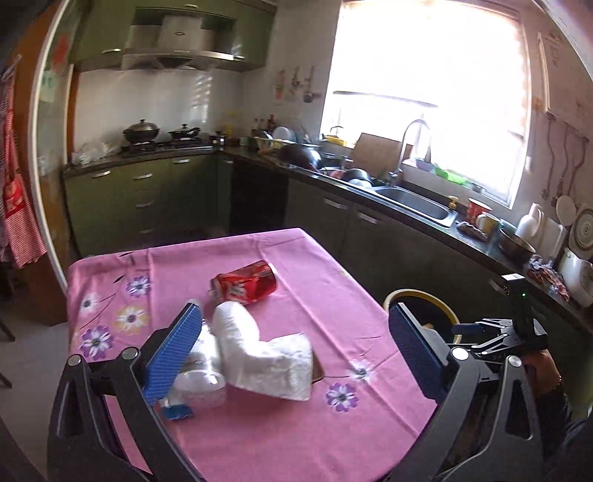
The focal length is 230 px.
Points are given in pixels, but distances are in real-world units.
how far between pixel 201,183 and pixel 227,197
approximately 26 cm
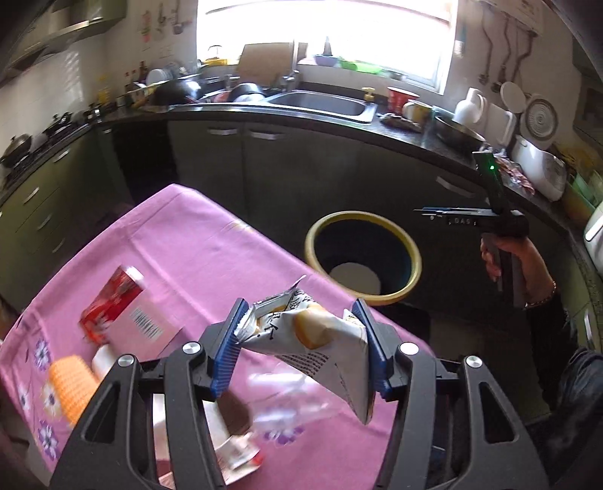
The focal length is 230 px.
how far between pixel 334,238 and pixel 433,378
approximately 46 cm
